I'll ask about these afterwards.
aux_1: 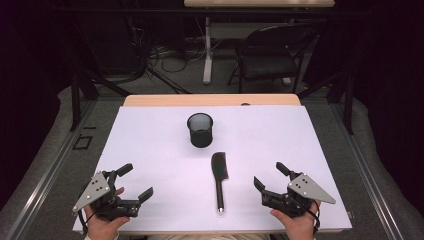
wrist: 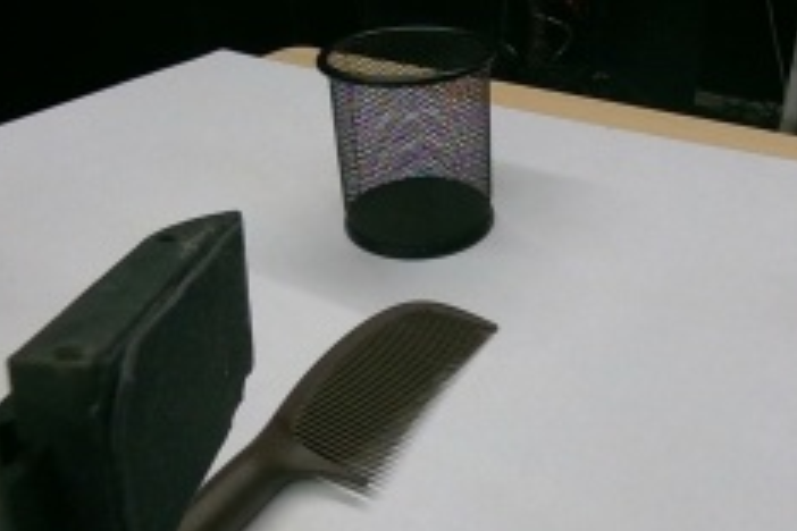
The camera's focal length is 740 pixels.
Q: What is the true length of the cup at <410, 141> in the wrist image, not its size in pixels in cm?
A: 12.3 cm
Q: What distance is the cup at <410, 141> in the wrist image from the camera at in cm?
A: 35.0 cm
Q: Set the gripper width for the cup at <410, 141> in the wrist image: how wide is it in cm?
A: 7.6 cm
